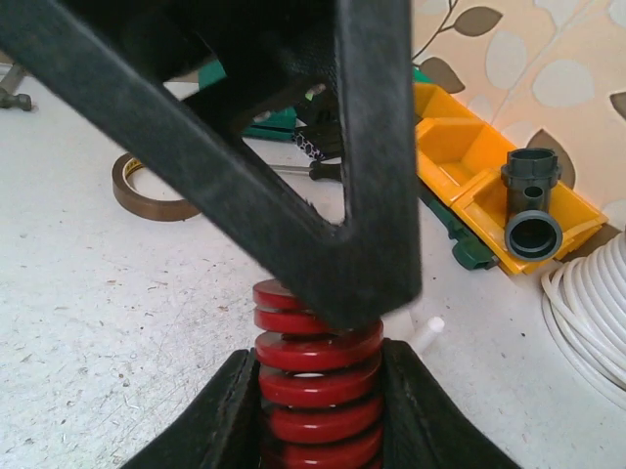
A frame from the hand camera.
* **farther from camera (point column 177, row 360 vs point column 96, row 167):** Point column 96, row 167
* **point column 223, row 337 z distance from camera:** 30.2cm
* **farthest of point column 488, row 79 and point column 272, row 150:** Point column 488, row 79
